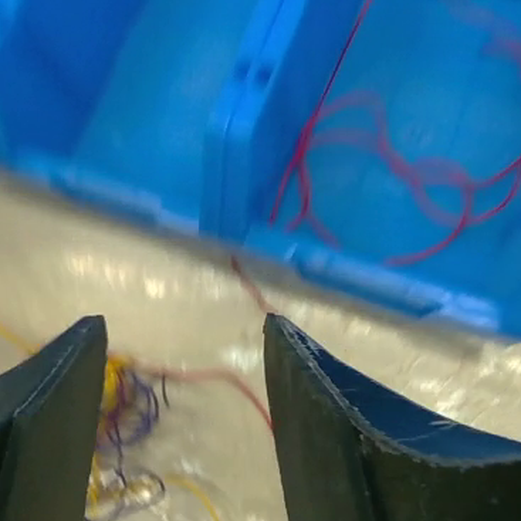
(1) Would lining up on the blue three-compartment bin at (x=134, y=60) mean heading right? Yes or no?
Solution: No
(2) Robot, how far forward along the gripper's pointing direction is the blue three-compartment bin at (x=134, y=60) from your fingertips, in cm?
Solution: 28.6 cm
